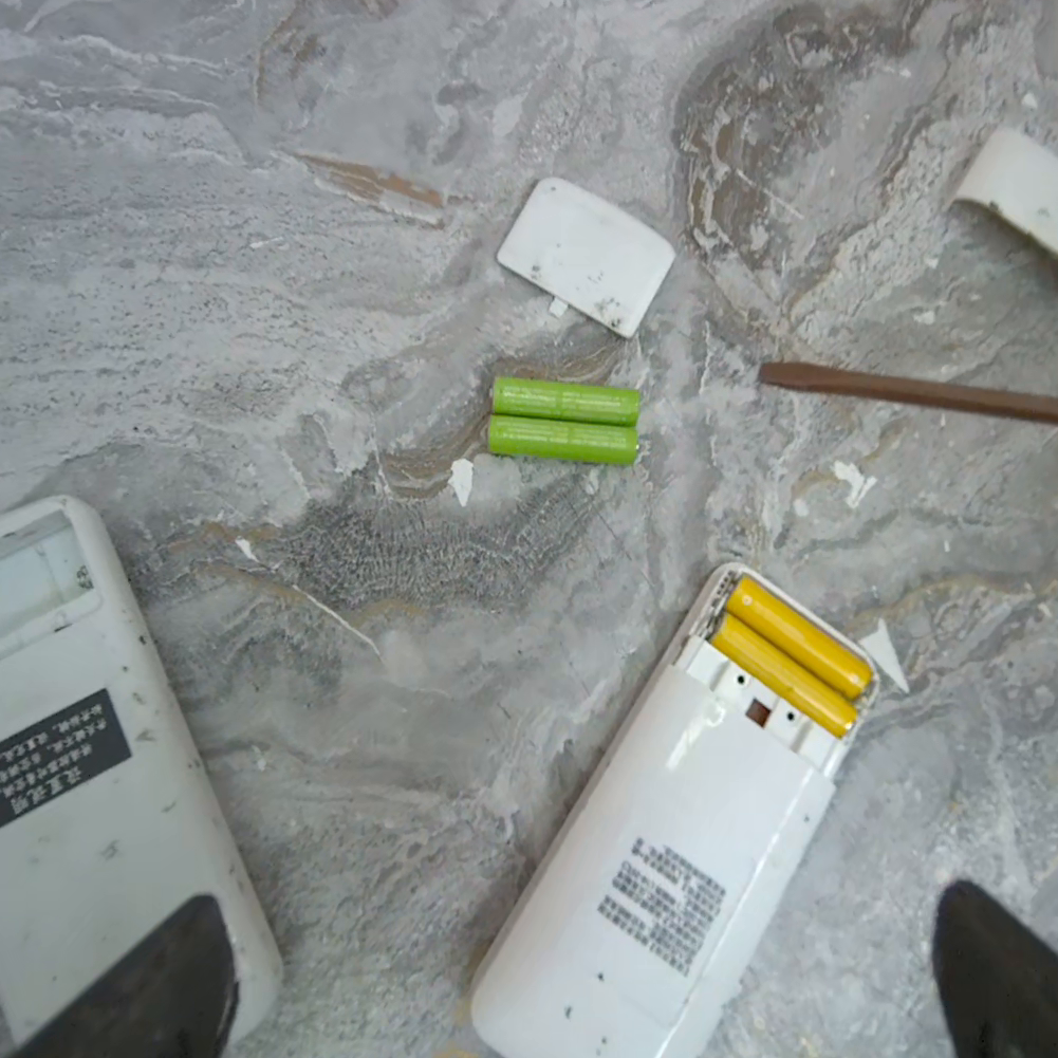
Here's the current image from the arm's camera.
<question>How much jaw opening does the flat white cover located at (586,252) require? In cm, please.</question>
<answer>4.8 cm</answer>
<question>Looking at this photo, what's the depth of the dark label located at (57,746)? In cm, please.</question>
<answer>Approximately 16.8 cm.</answer>
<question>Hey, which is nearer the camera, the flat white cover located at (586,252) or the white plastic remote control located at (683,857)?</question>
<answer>The white plastic remote control is nearer.</answer>
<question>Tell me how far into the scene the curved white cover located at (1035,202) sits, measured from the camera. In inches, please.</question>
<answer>Looks like 9.1 in.</answer>
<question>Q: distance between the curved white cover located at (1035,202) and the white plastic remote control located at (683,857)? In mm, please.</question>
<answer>Somewhere around 221 mm.</answer>
